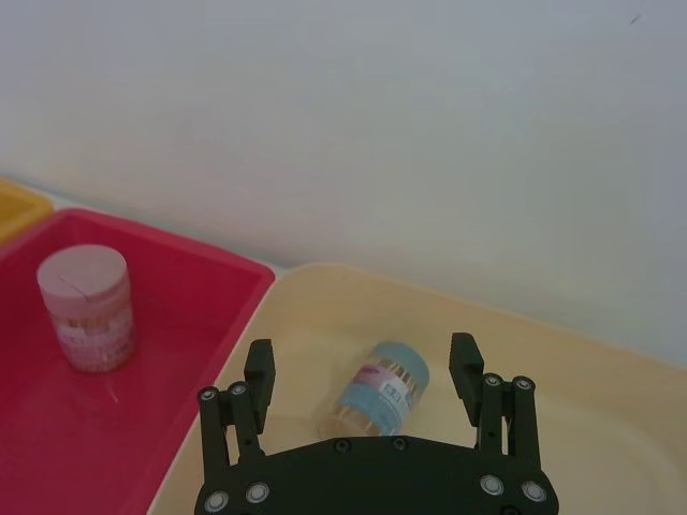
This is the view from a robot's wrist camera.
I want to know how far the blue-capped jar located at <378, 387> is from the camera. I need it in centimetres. 29.6 cm
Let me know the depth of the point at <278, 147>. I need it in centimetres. 37.3 cm
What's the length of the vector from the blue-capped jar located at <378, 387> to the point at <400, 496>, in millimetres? 204 mm
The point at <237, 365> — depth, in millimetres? 256 mm
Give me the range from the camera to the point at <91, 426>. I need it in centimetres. 27.5 cm
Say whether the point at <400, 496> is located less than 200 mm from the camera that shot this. yes
